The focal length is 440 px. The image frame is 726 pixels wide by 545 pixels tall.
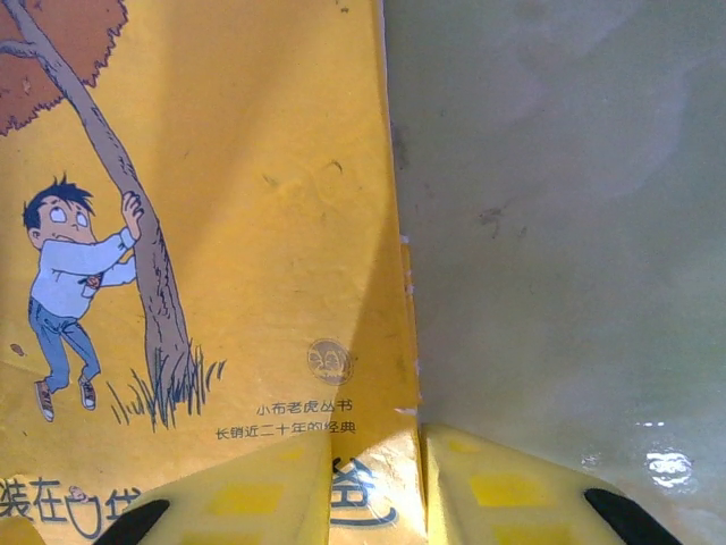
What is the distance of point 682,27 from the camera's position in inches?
2.82

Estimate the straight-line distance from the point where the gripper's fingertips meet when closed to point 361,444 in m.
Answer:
0.003

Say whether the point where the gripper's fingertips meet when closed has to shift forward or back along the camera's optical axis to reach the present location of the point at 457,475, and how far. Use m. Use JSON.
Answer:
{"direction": "back", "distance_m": 0.024}

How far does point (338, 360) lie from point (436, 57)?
0.062 m

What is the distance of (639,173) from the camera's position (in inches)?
3.06

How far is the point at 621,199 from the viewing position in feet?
0.260

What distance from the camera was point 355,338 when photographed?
88 mm

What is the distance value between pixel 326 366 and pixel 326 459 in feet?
0.058

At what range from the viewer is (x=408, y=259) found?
0.301 feet

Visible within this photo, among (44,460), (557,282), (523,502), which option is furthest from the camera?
(44,460)

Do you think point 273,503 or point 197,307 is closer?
point 273,503

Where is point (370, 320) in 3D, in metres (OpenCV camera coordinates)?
(0.001, 0.009, 0.087)

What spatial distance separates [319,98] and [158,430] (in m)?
0.084

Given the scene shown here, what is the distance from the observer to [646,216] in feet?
0.258

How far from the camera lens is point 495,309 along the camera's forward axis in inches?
3.55

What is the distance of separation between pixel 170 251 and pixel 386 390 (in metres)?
0.053

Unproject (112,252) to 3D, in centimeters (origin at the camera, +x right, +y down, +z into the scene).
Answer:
(-5.6, -0.5, 9.7)

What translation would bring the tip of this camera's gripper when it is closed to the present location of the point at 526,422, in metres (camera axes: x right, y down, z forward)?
(0.032, -0.005, 0.000)

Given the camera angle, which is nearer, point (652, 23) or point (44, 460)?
point (652, 23)

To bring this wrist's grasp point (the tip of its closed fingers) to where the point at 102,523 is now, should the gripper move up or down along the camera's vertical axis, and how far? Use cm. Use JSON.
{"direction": "down", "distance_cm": 3.2}

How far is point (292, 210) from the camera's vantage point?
8.5cm

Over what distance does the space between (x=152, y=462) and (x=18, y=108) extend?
0.086 metres

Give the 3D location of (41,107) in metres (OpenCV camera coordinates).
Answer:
(-0.069, -0.035, 0.093)

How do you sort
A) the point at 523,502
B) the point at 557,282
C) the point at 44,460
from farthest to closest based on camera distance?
the point at 44,460 → the point at 557,282 → the point at 523,502

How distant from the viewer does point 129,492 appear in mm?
113

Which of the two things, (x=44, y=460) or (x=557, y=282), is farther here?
(x=44, y=460)

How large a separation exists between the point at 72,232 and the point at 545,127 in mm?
102
